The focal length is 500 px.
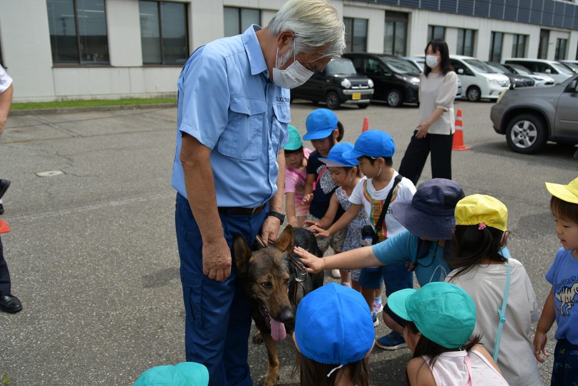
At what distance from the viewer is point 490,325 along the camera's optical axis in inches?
94.9

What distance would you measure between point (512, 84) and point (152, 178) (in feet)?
58.7

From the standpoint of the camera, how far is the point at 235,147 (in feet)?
7.54

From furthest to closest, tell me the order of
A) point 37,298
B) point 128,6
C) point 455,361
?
1. point 128,6
2. point 37,298
3. point 455,361

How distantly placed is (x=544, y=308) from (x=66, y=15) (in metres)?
19.1

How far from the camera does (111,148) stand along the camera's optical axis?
10483mm

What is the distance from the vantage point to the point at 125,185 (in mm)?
7755

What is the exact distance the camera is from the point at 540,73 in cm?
2366

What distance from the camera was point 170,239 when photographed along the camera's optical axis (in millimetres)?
5620

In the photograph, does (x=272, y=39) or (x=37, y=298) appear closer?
(x=272, y=39)

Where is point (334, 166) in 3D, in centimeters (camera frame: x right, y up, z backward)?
(36, 21, -394)

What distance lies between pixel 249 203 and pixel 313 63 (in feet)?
2.43

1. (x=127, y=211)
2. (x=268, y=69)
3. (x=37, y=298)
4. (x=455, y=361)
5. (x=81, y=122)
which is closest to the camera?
(x=455, y=361)

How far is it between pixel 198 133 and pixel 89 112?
15491 mm

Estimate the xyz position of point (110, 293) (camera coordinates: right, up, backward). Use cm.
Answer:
(-155, -87, -436)

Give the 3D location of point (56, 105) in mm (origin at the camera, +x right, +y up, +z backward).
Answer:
(-7471, 2806, -16262)

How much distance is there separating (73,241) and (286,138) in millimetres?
3712

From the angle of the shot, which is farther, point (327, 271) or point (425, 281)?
point (327, 271)

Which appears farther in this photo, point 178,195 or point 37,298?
point 37,298

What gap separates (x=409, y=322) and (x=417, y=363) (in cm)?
18

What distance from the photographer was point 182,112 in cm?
216

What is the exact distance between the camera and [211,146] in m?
2.14

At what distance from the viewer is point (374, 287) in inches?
150
